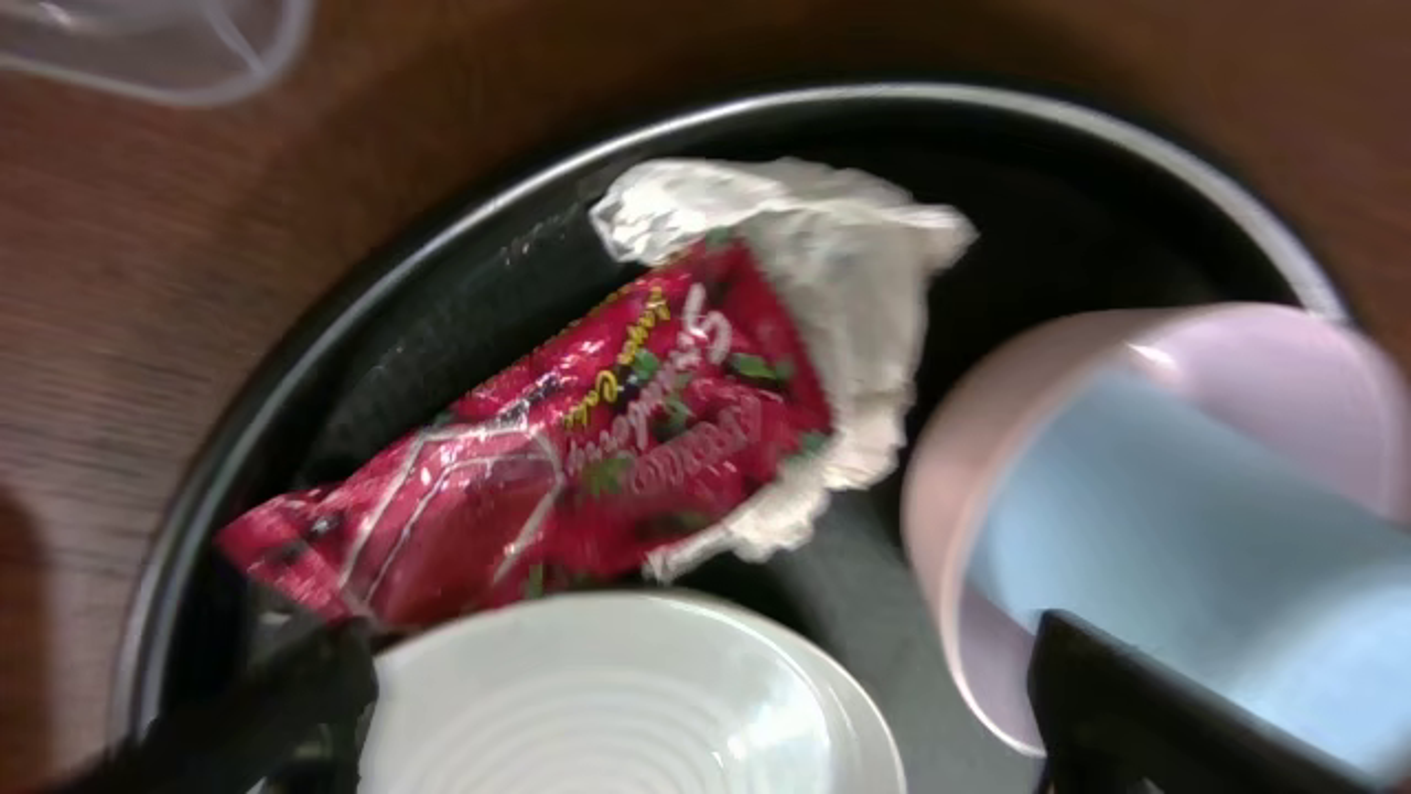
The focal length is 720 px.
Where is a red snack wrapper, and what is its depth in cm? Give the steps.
Location: (614, 442)
Edges: (320, 614), (795, 329)
Size in the image = √((795 - 320)² + (614 - 329)²) = 554 px
Actual size ≈ 12.7 cm
Depth = focal length · actual size / size in the image = 720 · 12.7 / 554 = 16.5 cm
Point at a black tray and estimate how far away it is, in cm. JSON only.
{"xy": [1118, 228], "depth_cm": 18.7}
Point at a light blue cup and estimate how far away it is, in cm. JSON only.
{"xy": [1162, 532], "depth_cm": 14.1}
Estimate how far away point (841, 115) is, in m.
0.15
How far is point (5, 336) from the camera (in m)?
0.15
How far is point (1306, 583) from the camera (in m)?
0.12
